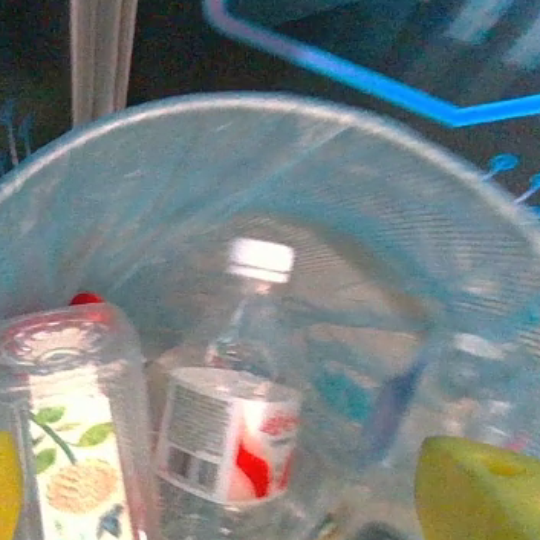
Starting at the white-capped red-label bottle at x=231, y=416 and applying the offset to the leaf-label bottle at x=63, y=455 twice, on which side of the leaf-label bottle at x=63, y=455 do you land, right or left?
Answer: Left.
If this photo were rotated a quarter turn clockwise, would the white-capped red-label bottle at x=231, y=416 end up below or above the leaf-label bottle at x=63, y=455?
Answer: Below.
